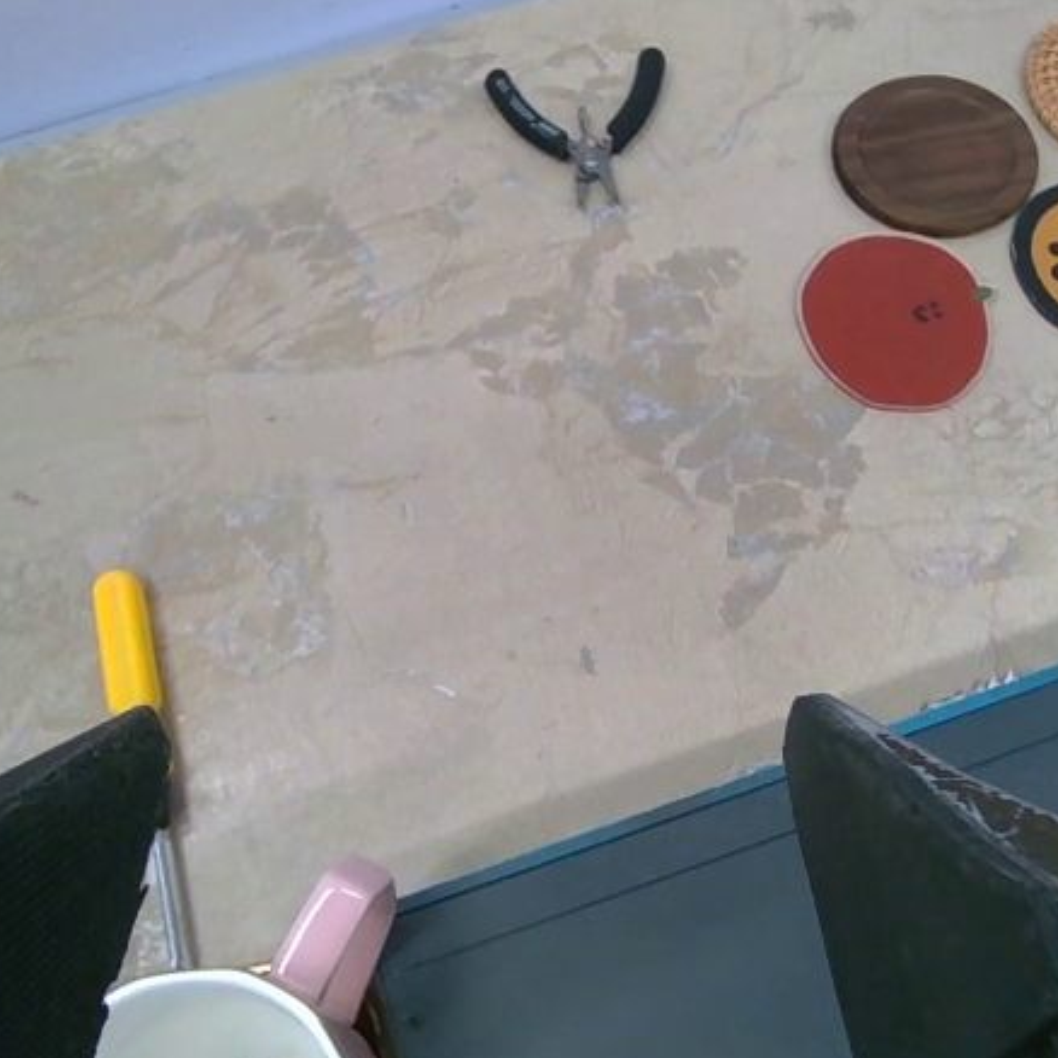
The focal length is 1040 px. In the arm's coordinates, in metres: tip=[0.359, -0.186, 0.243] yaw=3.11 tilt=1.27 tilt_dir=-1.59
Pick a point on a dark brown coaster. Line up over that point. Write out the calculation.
Dark brown coaster: pixel (938, 158)
Where the gripper would land: (541, 883)
Gap right in the picture ≈ 0.177 m
Gap up in the picture ≈ 0.312 m
Picture right, in the arm's axes = (cos(yaw), sin(yaw)) = (cos(3.11), sin(3.11)) = (-1.000, 0.032)
Picture up, in the arm's axes = (-sin(yaw), cos(yaw)) = (-0.032, -1.000)
Move = gap right · picture right + gap up · picture up = 0.177 · (-1.000, 0.032) + 0.312 · (-0.032, -1.000) = (-0.187, -0.306) m
Goal = tip + move = (0.359, -0.186) + (-0.187, -0.306) = (0.172, -0.492) m
Length of the move = √((-0.187)² + (-0.306)²) = 0.359 m
Lined up already (within 0.02 m)? 0.359 ≥ 0.02, so no
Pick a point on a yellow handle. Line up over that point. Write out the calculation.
Yellow handle: pixel (119, 593)
Where the gripper would land: (541, 883)
Gap right in the picture ≈ -0.159 m
Gap up in the picture ≈ 0.108 m
Picture right, in the arm's axes = (cos(yaw), sin(yaw)) = (cos(3.11), sin(3.11)) = (-1.000, 0.032)
Picture up, in the arm's axes = (-sin(yaw), cos(yaw)) = (-0.032, -1.000)
Move = gap right · picture right + gap up · picture up = -0.159 · (-1.000, 0.032) + 0.108 · (-0.032, -1.000) = (0.156, -0.113) m
Goal = tip + move = (0.359, -0.186) + (0.156, -0.113) = (0.515, -0.299) m
Length of the move = √(0.156² + (-0.113)²) = 0.193 m
Lined up already (within 0.02 m)? 0.193 ≥ 0.02, so no
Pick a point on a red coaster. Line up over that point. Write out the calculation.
Red coaster: pixel (894, 322)
Where the gripper would land: (541, 883)
Gap right in the picture ≈ 0.148 m
Gap up in the picture ≈ 0.229 m
Picture right, in the arm's axes = (cos(yaw), sin(yaw)) = (cos(3.11), sin(3.11)) = (-1.000, 0.032)
Picture up, in the arm's axes = (-sin(yaw), cos(yaw)) = (-0.032, -1.000)
Move = gap right · picture right + gap up · picture up = 0.148 · (-1.000, 0.032) + 0.229 · (-0.032, -1.000) = (-0.155, -0.224) m
Goal = tip + move = (0.359, -0.186) + (-0.155, -0.224) = (0.204, -0.410) m
Length of the move = √((-0.155)² + (-0.224)²) = 0.272 m
Lined up already (within 0.02 m)? 0.272 ≥ 0.02, so no
